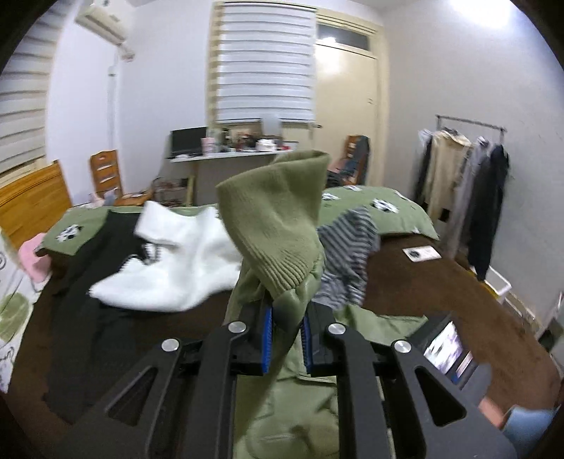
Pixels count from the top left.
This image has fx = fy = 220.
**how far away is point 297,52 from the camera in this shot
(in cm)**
158.8 centimeters

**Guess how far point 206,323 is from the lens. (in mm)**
491 millimeters

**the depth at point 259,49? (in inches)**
59.4 inches

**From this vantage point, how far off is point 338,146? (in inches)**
85.0 inches

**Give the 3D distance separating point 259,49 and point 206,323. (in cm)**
222.8 centimeters

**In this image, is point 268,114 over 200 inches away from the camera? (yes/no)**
No

